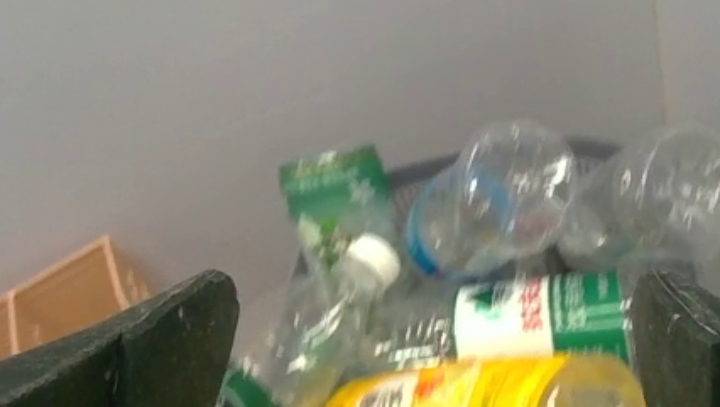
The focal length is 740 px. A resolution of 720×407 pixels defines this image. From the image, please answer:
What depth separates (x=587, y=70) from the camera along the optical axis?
0.618 m

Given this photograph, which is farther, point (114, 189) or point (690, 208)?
point (114, 189)

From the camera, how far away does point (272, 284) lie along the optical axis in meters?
0.705

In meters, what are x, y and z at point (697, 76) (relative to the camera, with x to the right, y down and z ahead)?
(0.266, -0.100, 0.545)

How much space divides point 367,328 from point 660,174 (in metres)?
0.193

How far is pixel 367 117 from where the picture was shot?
2.018 ft

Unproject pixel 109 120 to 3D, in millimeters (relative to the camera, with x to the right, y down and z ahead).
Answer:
(-185, -62, 582)

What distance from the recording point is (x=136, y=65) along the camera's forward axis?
56.1cm

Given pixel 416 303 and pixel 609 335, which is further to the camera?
pixel 416 303

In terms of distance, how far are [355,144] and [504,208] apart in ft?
0.970

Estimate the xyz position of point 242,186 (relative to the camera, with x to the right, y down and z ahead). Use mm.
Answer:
(-95, -14, 635)

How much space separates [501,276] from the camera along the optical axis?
437 millimetres

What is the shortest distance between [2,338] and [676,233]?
52.7cm

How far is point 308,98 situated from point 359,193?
0.171m

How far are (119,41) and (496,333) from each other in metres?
0.346

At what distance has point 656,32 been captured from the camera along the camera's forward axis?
0.606 m

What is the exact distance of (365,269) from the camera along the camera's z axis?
1.419 ft

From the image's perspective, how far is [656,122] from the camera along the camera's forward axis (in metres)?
0.667

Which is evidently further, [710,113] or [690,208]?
[710,113]

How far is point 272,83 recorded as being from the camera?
1.920 feet

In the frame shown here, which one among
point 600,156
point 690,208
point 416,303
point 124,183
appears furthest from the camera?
point 124,183

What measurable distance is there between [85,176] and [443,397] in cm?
40.3

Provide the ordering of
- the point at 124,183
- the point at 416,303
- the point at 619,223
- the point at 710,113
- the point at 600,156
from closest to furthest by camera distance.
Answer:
the point at 619,223, the point at 416,303, the point at 600,156, the point at 710,113, the point at 124,183
